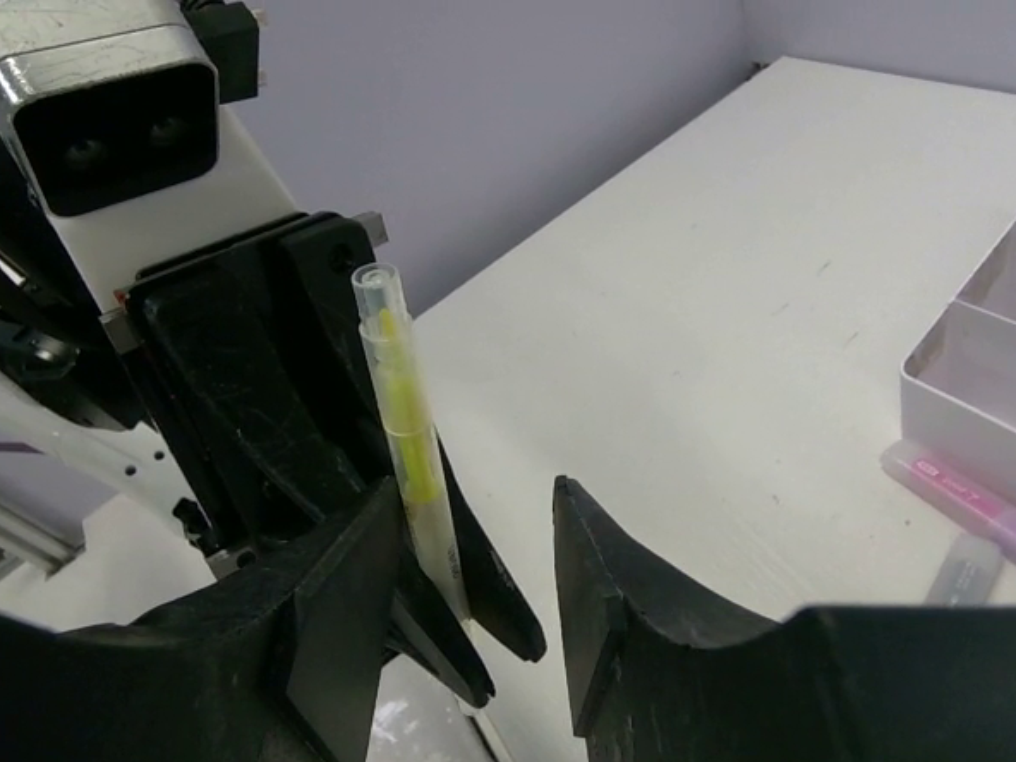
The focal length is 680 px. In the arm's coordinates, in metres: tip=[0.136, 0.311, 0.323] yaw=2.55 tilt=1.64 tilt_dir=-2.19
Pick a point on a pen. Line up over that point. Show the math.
Pen: pixel (404, 429)
Where the gripper would land: (474, 493)
Error right in the image ≈ -0.004 m
Error up in the image ≈ 0.000 m
Image right, in the arm's axes = (cos(yaw), sin(yaw)) = (cos(2.55), sin(2.55)) = (-0.830, 0.558)
Image up, in the arm's axes = (-sin(yaw), cos(yaw)) = (-0.558, -0.830)
Move = error right * image right + error up * image up = -0.004 * (-0.830, 0.558) + 0.000 * (-0.558, -0.830) = (0.003, -0.002) m
New position = tip + move = (0.136, 0.311) + (0.003, -0.002) = (0.139, 0.309) m
Distance to move = sqrt(0.003^2 + (-0.002)^2) = 0.004 m
Already lined up (within 0.02 m)? 0.004 < 0.02, so yes
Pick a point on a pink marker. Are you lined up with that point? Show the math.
Pink marker: pixel (967, 498)
Where the gripper would land: (474, 493)
Error right in the image ≈ 0.177 m
Error up in the image ≈ 0.147 m
Image right, in the arm's axes = (cos(yaw), sin(yaw)) = (cos(2.55), sin(2.55)) = (-0.830, 0.558)
Image up, in the arm's axes = (-sin(yaw), cos(yaw)) = (-0.558, -0.830)
Move = error right * image right + error up * image up = 0.177 * (-0.830, 0.558) + 0.147 * (-0.558, -0.830) = (-0.229, -0.023) m
New position = tip + move = (0.136, 0.311) + (-0.229, -0.023) = (-0.093, 0.288) m
Distance to move = sqrt((-0.229)^2 + (-0.023)^2) = 0.230 m
Lined up (within 0.02 m)? 0.230 >= 0.02, so no
